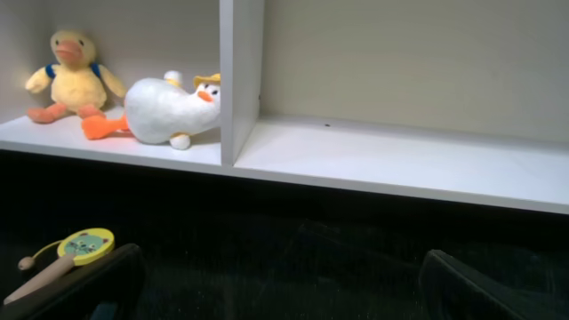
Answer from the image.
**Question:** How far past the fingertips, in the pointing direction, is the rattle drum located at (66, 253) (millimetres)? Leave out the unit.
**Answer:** 128

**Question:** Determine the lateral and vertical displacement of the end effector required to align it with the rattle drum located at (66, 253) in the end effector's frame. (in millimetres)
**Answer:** left: 213, then down: 137

